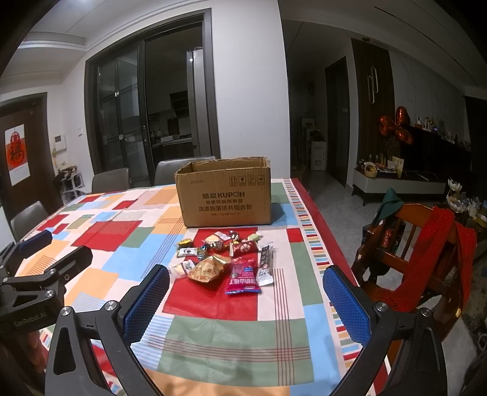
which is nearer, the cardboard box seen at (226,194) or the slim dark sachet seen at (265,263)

The slim dark sachet.

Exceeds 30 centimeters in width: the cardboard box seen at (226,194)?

No.

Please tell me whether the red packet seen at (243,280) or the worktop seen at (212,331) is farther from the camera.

The red packet.

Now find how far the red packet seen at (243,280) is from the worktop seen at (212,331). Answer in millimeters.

102 millimeters.

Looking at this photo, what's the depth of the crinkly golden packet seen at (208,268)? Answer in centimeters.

30.9 centimeters.

